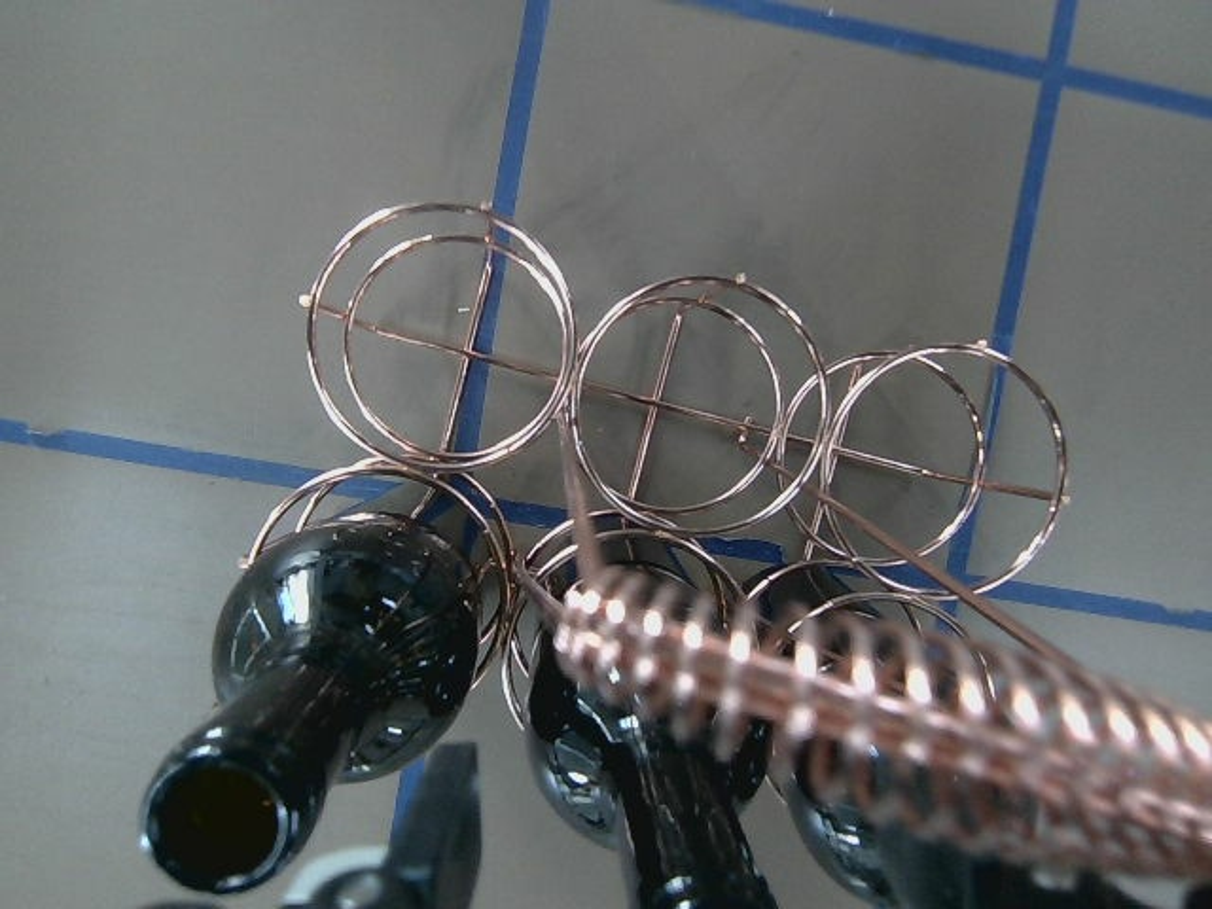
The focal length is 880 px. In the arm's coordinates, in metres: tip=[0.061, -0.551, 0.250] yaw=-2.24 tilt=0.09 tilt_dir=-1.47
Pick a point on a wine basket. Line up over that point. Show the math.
Wine basket: pixel (663, 398)
Spot straight below the gripper: (604, 566)
Gap right in the picture ≈ 0.027 m
Gap up in the picture ≈ 0.077 m
Picture right, in the arm's axes = (cos(yaw), sin(yaw)) = (cos(-2.24), sin(-2.24)) = (-0.620, -0.784)
Picture up, in the arm's axes = (-sin(yaw), cos(yaw)) = (0.784, -0.620)
Move = gap right × picture right + gap up × picture up = 0.027 × (-0.620, -0.784) + 0.077 × (0.784, -0.620) = (0.044, -0.069) m
New position = tip + move = (0.061, -0.551) + (0.044, -0.069) = (0.105, -0.620) m
Length of the move = √(0.044² + (-0.069)²) = 0.082 m
Lined up to begin with (within 0.02 m)? 0.082 ≥ 0.02, so no
